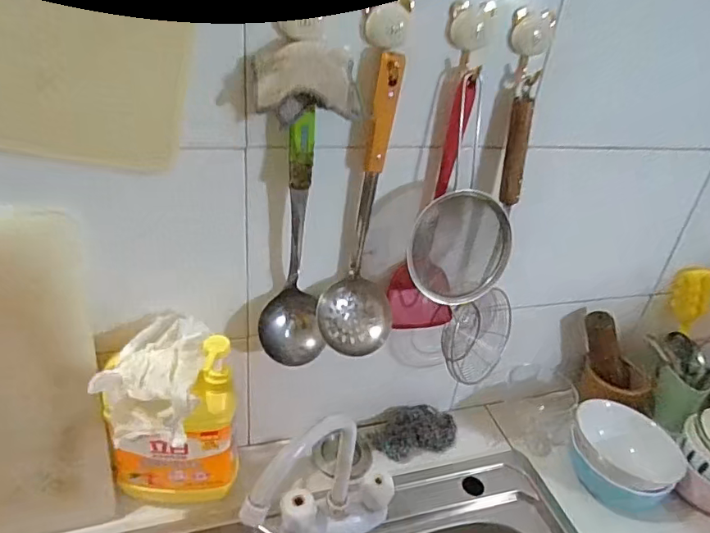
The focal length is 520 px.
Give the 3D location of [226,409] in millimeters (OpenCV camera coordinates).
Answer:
(-150, 168, 605)

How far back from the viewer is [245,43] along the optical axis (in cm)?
47.6

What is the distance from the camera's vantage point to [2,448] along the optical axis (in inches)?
21.77

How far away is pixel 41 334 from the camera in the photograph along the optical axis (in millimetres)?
533

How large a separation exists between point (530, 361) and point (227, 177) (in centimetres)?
54.6

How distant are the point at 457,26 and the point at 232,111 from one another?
0.786 ft

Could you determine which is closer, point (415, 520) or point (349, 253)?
point (349, 253)

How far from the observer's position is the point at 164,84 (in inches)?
18.89

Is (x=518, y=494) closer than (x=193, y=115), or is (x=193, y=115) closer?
(x=193, y=115)

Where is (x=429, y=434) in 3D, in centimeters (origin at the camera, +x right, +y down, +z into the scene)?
(11.0, 24.9, 76.6)

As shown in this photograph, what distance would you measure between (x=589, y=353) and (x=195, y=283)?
2.006 feet

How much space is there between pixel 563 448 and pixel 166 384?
614 millimetres

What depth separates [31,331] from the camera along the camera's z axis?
20.71 inches

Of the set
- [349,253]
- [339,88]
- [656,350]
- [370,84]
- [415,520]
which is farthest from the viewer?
[656,350]

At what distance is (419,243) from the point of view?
58.5 centimetres

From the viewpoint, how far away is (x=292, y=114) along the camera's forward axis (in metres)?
0.474

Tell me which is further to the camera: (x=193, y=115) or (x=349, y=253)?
(x=349, y=253)

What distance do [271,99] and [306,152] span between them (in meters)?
0.067

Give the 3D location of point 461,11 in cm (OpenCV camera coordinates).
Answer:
(10.6, -25.5, 51.4)

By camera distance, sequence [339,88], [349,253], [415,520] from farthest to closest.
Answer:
[415,520], [349,253], [339,88]

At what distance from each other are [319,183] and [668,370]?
62.6 centimetres

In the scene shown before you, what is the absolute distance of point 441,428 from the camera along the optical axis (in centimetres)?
78.8

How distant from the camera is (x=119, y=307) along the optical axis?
1.898 ft
